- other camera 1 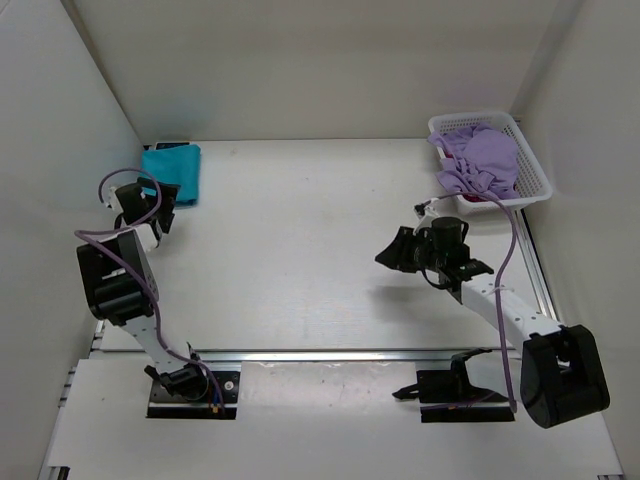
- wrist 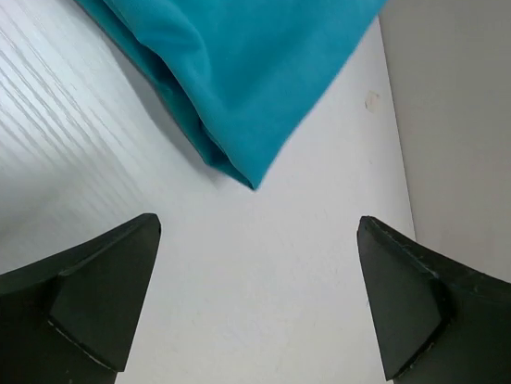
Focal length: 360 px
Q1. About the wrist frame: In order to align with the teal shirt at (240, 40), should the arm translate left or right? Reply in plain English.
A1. Left, I think.

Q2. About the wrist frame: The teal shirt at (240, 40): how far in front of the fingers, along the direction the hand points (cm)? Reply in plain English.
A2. Estimated 10.0 cm.

